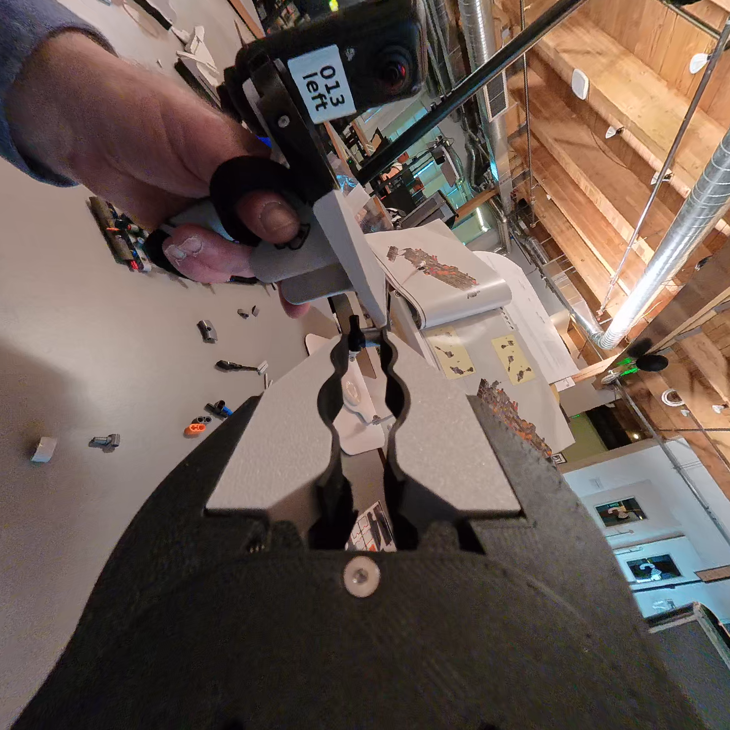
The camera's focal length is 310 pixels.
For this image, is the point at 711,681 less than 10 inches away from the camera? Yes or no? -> No.
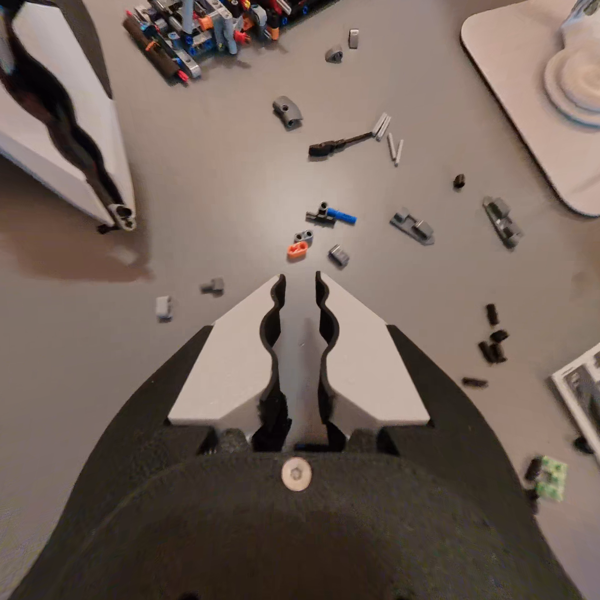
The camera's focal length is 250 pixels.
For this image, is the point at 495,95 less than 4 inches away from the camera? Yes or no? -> No.
